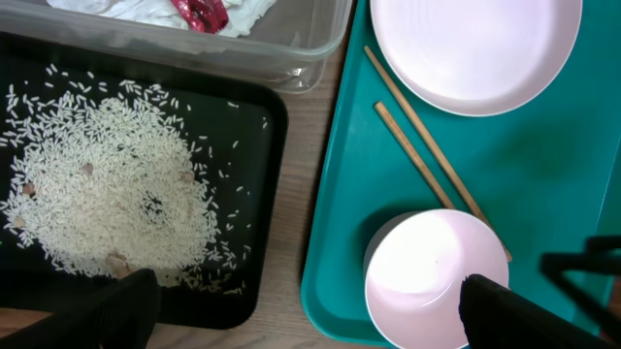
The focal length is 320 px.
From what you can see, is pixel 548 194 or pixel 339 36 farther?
pixel 548 194

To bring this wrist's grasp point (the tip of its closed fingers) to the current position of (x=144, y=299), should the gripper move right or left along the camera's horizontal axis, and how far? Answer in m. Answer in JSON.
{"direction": "left", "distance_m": 0.045}

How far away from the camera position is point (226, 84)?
0.799 ft

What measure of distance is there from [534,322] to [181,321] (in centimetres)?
25.5

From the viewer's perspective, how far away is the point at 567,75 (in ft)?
0.977

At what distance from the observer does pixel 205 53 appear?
21.0 cm

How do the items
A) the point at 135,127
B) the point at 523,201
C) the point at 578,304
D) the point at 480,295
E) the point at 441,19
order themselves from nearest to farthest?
1. the point at 480,295
2. the point at 578,304
3. the point at 135,127
4. the point at 441,19
5. the point at 523,201

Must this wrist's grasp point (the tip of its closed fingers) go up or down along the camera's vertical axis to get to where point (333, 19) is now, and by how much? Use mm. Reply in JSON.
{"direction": "up", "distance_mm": 120}

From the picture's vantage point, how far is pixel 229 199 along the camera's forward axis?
270 mm

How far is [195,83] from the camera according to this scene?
25.1cm

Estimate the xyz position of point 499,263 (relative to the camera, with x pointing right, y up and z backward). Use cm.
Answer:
(15.5, -7.2, -25.7)

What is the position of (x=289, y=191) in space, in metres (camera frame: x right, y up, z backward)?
(-0.019, -0.014, -0.279)

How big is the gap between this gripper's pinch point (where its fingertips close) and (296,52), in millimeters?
124

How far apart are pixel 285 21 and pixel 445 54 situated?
0.144m

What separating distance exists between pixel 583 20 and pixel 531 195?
0.562 feet

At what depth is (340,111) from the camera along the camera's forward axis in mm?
267

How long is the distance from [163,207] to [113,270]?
0.068 meters

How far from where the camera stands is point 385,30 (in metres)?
0.266

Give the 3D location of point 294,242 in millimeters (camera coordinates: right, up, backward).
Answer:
(-15, -60, -284)

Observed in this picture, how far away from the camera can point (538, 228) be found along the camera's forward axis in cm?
30.9

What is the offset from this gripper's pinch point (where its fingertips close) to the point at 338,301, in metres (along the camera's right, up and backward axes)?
(0.026, -0.083, -0.196)

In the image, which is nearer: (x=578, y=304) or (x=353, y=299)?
(x=578, y=304)

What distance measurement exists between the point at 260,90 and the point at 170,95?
80mm

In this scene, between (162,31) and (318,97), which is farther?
(318,97)

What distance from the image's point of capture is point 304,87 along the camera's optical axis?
0.268 metres

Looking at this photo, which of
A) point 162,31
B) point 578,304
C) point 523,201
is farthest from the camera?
point 523,201

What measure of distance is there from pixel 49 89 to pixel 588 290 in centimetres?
52.6
